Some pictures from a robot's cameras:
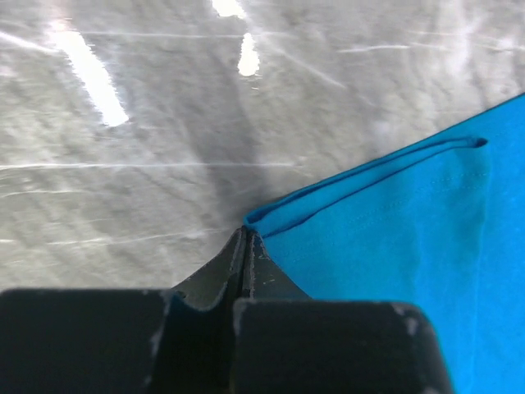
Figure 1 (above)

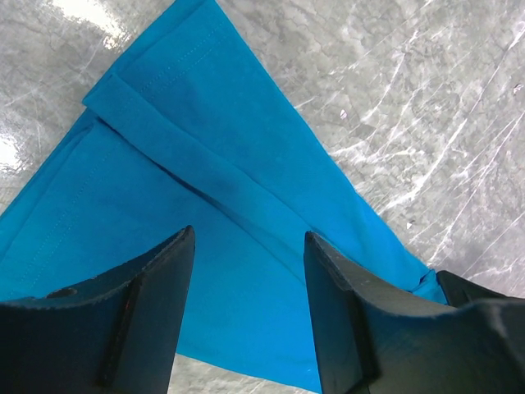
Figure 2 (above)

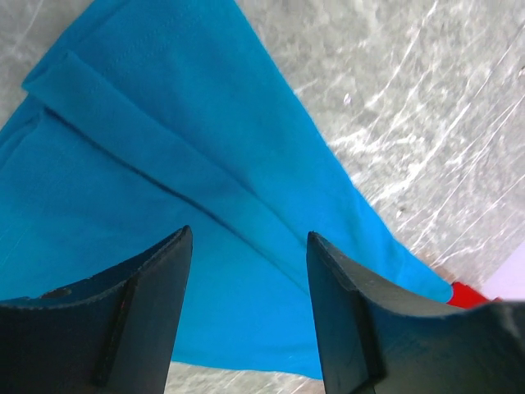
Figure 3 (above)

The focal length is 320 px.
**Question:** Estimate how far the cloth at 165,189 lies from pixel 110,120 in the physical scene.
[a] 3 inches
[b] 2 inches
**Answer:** [b]

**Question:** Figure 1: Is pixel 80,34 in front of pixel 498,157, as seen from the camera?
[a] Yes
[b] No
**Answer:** [a]

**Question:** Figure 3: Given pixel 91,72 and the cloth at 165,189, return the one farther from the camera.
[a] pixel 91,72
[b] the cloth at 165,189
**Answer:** [b]

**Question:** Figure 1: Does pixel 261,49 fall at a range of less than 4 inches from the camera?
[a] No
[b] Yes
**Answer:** [a]

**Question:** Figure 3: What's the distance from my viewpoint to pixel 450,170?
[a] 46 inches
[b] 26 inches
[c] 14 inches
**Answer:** [c]

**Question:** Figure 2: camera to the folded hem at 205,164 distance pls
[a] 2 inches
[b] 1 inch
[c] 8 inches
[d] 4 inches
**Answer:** [c]

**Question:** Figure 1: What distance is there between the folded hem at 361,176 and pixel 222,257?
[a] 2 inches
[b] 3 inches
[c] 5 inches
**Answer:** [b]

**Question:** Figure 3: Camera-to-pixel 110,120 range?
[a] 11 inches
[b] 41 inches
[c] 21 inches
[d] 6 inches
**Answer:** [d]

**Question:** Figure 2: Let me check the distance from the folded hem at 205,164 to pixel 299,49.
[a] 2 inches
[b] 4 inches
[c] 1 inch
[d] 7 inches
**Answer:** [b]

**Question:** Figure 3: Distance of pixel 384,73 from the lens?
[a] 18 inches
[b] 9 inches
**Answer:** [b]

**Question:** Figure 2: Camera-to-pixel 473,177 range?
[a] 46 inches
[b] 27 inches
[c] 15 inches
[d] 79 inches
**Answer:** [c]

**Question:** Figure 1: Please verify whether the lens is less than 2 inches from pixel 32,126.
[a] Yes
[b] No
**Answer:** [b]

